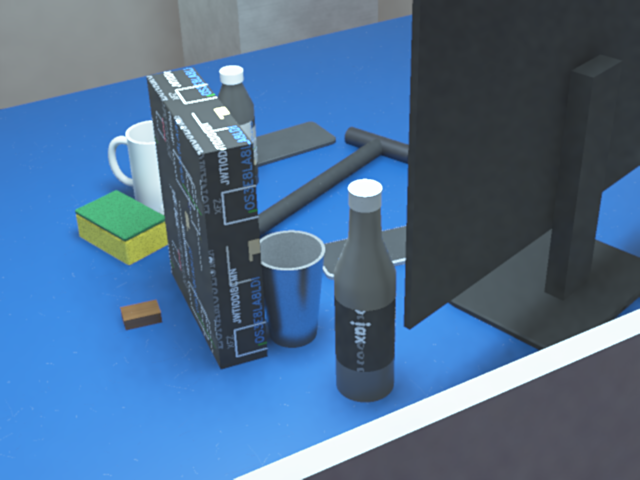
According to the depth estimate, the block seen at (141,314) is 110.3 cm from the camera.
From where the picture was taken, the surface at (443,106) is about 84.2 cm away.
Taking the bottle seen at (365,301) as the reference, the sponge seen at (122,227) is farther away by 28.1 cm.
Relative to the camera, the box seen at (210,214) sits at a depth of 93.9 cm.
